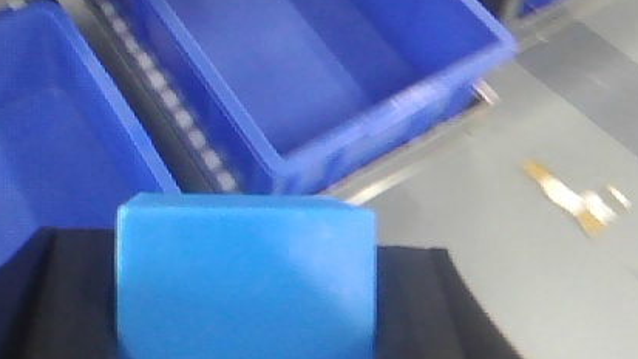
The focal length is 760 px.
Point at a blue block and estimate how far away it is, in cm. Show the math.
Pixel: (244, 302)
Edge pixels: (119, 333), (373, 333)
Size in the image = 373 - 119 = 254 px
Real size ≈ 3.5 cm
Depth = focal length × real size / size in the image = 760 × 3.5 / 254 = 10.5 cm
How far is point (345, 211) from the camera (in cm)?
11.0
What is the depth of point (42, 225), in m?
0.900
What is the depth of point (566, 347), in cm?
115.3
